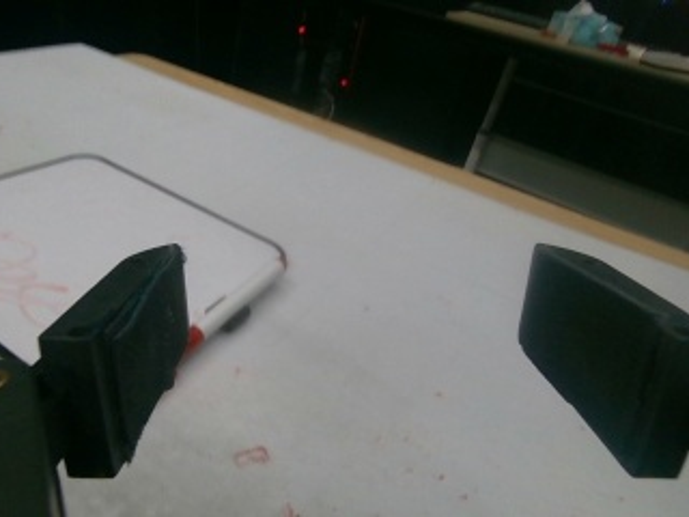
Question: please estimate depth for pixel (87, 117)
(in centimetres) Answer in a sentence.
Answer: Pixel (87, 117) appears at a camera distance of 42.6 centimetres.

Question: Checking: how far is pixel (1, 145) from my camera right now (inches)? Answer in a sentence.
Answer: In camera coordinates, pixel (1, 145) has a depth of 13.9 inches.

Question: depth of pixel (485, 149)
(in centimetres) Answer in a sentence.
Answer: Measured from the camera, pixel (485, 149) is 173.2 centimetres away.

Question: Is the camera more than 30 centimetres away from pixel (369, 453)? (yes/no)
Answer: no

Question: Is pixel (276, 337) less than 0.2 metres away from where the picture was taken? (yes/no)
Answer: no

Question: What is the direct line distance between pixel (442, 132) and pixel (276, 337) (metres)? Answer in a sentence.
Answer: A straight line from pixel (442, 132) to pixel (276, 337) would be 1.689 metres long.

